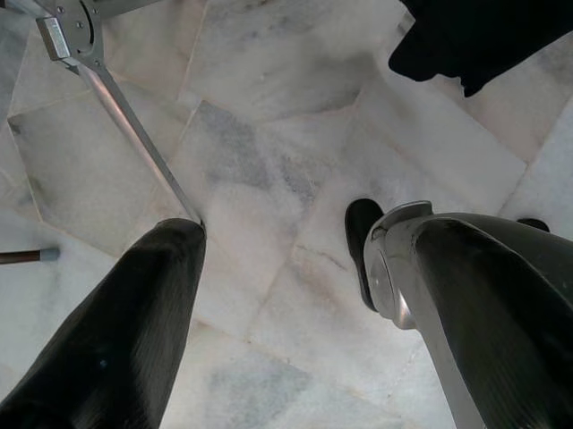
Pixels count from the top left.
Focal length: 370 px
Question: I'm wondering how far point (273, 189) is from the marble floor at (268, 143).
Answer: 8.1cm

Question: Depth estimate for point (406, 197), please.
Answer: 61.1cm

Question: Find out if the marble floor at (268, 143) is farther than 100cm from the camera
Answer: no

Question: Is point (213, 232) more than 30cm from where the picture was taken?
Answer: yes

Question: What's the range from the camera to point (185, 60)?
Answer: 63.5cm

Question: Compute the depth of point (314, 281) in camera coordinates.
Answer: 62.8cm

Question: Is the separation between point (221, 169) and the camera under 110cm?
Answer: yes

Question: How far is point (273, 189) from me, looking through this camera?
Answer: 63.0cm

